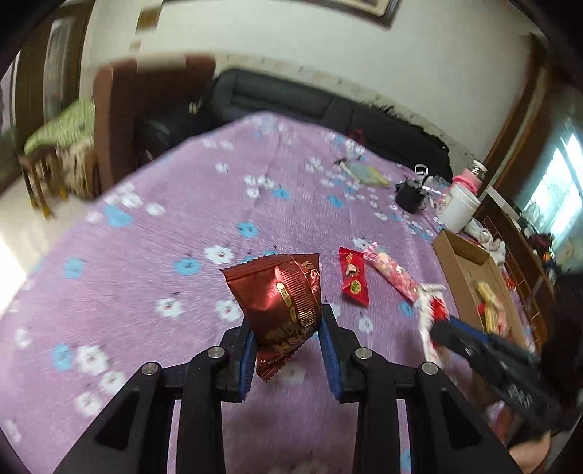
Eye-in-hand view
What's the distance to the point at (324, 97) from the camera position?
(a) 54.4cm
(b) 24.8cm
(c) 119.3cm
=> (c)
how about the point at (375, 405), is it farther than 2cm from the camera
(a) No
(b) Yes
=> (b)
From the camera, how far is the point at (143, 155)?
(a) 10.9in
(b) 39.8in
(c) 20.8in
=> (b)
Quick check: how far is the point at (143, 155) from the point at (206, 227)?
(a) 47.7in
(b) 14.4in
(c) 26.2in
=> (a)
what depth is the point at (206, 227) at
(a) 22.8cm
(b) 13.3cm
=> (a)
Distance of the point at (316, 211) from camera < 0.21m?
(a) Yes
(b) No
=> (b)
